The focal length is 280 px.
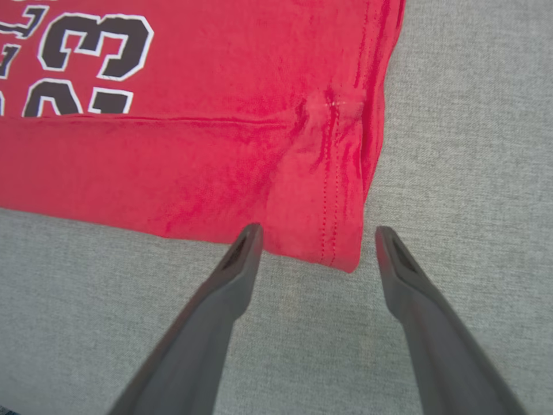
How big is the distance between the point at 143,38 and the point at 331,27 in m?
0.12

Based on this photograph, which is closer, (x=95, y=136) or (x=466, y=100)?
(x=466, y=100)

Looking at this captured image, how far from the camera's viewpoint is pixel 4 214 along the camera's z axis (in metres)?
0.19

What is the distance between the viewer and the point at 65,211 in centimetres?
17.9

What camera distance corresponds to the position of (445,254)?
12.7cm

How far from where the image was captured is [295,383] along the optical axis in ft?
0.47

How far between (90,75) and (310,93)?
14.1 cm

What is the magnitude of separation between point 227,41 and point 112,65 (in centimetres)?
7.6

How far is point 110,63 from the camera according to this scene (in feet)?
0.60

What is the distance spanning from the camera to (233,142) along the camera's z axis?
155 mm

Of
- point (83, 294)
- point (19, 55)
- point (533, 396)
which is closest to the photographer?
point (533, 396)

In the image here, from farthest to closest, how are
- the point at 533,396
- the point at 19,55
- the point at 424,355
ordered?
the point at 19,55 → the point at 533,396 → the point at 424,355

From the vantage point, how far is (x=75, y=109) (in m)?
0.18

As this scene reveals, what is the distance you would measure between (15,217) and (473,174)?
0.27 metres

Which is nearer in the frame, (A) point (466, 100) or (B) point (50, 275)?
(A) point (466, 100)

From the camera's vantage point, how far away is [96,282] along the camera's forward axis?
173 mm

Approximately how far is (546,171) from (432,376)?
126 millimetres

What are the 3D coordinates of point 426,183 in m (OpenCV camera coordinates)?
(0.074, -0.012, 0.132)

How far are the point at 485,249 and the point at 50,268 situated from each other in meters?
0.24

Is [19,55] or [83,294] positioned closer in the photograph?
[83,294]

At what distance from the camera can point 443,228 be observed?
0.421ft

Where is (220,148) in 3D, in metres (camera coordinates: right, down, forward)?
(-0.029, -0.031, 0.156)

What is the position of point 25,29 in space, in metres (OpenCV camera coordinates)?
(-0.177, -0.126, 0.207)
